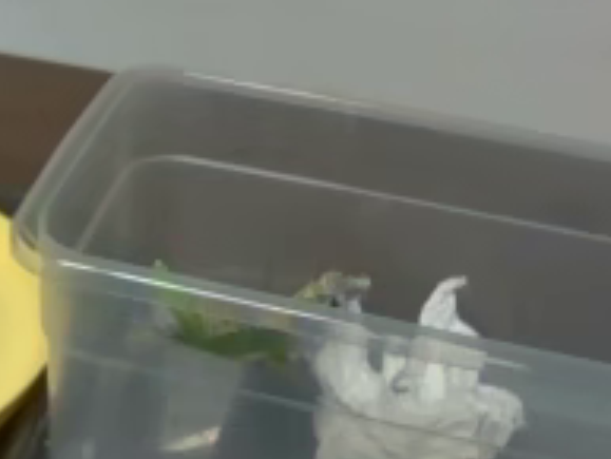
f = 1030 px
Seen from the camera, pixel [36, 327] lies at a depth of 14 in.
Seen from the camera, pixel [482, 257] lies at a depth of 15 in.
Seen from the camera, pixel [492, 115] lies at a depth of 24 in.
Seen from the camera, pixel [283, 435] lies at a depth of 11 in.
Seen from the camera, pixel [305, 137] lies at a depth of 15 in.
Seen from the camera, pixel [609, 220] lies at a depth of 15 in.
